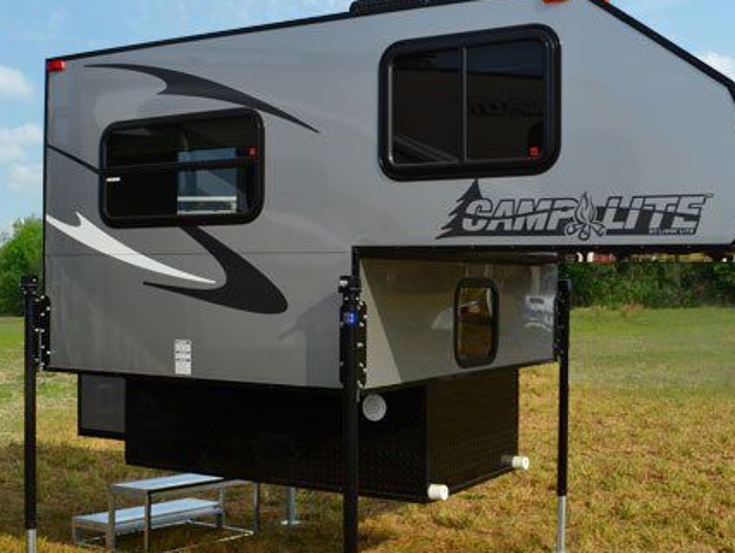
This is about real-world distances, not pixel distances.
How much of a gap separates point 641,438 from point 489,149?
7642 millimetres

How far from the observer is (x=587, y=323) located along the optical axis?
32676 millimetres

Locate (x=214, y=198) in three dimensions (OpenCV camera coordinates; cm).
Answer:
(-96, -49, 625)

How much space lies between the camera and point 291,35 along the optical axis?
5997mm

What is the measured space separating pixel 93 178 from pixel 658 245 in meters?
3.93

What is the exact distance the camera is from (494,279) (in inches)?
266

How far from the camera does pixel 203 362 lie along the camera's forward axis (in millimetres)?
6232

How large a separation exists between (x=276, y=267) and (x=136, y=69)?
5.98 ft

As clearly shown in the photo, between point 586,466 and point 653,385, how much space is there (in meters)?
7.53

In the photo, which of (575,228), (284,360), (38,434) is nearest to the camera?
(575,228)

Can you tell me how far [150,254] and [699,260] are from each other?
3.43 m

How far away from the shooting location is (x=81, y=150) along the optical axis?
6.92m

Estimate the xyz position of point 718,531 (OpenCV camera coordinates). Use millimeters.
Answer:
(2806, 2036, 7822)

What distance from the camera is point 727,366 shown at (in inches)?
795

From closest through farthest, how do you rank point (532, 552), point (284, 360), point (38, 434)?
point (284, 360) < point (532, 552) < point (38, 434)

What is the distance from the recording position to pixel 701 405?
14309 mm

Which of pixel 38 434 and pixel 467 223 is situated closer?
pixel 467 223

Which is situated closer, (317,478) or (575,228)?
(575,228)

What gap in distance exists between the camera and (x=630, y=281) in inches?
1190

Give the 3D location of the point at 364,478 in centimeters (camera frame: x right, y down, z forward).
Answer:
(-2, 125, 614)

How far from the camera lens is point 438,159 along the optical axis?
17.5 feet

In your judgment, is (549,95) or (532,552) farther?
(532,552)

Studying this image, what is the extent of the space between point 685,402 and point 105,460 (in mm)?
8534
